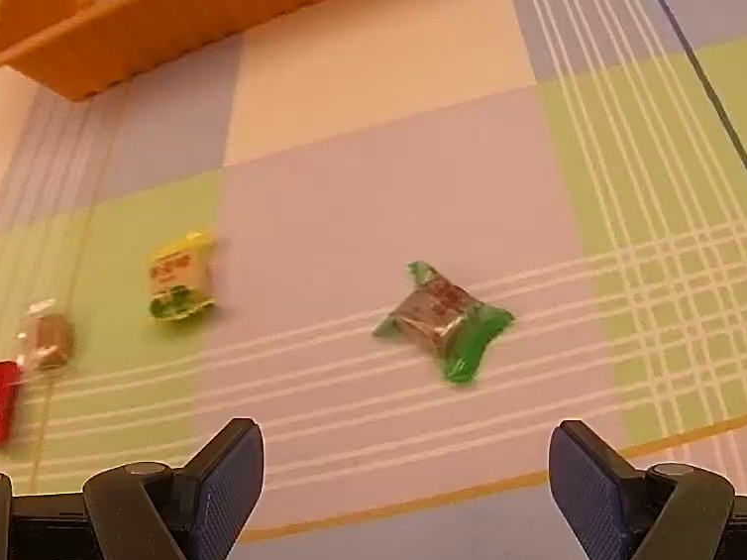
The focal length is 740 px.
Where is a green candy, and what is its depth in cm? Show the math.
Pixel: (443, 321)
Opposite edges: (401, 301), (486, 351)
Size in pixels = sqrt((486 - 401)^2 + (351 - 301)^2) = 99 px
Physical size ≈ 3.3 cm
Distance from the camera = focal length * physical size / size in pixels = 740 * 3.3 / 99 = 24.7 cm
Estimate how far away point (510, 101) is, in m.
0.316
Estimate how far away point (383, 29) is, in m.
0.369
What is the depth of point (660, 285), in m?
0.245
